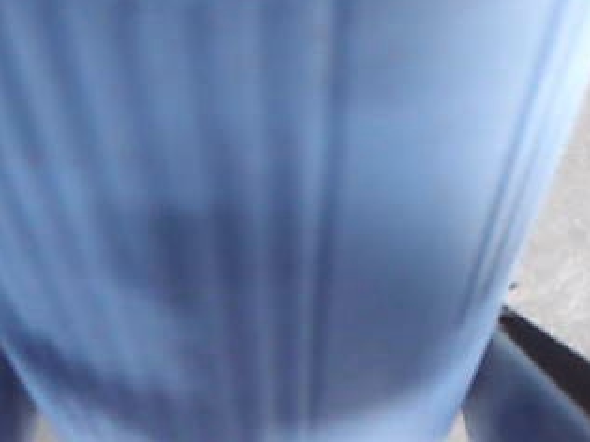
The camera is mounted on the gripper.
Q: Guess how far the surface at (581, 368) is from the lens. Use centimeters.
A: roughly 10.6 cm
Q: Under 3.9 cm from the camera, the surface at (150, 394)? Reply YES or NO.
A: NO
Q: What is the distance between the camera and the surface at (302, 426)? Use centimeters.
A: roughly 9.1 cm
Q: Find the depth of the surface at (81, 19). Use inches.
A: roughly 2.3 in
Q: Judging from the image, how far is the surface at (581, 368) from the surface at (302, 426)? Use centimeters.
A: roughly 3.7 cm
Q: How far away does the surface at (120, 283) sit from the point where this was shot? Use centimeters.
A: roughly 7.7 cm
